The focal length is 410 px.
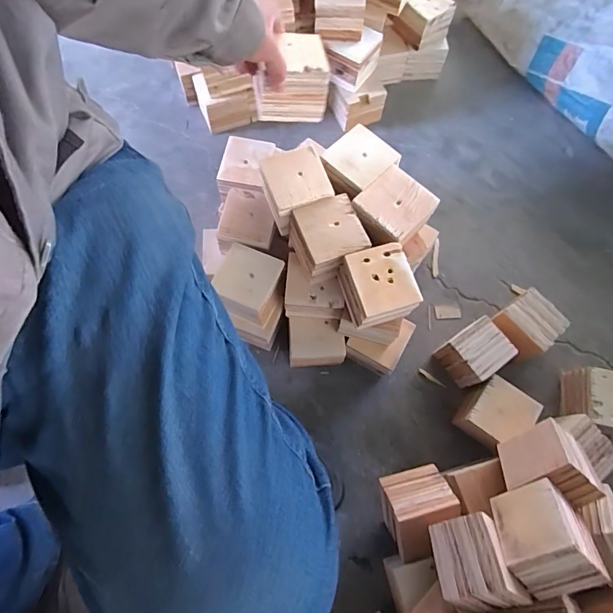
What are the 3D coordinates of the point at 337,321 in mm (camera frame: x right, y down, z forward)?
(52, 25, 692)

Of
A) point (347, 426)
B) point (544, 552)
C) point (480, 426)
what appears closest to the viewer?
point (544, 552)

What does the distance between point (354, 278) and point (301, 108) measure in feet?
0.84

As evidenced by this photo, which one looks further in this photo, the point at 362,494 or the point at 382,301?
the point at 362,494

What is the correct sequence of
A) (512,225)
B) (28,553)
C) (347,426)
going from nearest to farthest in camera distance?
(28,553) → (347,426) → (512,225)

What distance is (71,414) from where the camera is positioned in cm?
25.4

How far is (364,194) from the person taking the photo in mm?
602

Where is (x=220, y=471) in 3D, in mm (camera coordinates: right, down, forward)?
(-48, 93, 233)

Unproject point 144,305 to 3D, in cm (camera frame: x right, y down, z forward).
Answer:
(-10.5, -0.1, 26.9)

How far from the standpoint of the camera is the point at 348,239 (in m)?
0.58

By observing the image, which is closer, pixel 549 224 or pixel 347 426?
pixel 347 426

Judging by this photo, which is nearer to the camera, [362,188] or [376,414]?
[362,188]

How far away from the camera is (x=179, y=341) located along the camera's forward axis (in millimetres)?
270

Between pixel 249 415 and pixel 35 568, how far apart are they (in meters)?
0.47

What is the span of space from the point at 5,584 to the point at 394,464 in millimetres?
556

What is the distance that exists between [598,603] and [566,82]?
989 millimetres

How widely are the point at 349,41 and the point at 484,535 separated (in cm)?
86.4

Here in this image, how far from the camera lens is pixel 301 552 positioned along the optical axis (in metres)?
0.23

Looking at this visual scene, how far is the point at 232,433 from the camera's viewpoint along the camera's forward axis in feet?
0.81

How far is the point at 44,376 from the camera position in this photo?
0.26m

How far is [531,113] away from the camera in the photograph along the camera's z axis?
0.99m

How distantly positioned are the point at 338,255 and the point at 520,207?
0.55 m

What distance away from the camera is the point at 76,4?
314 mm
